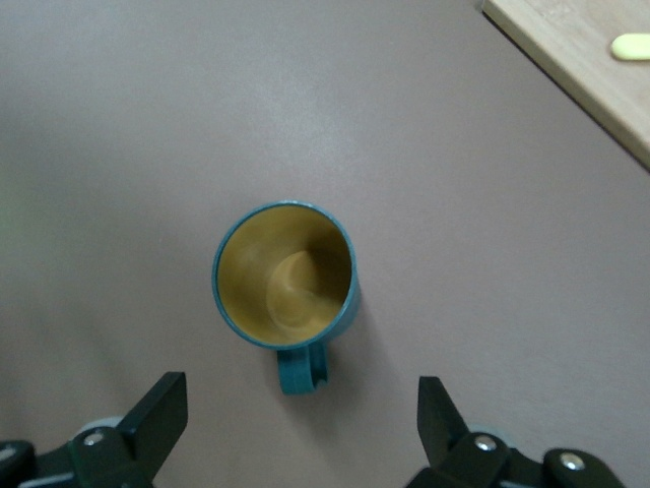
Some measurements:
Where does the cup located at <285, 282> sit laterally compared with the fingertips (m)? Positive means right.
-0.024

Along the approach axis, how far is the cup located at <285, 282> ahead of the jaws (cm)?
15.2

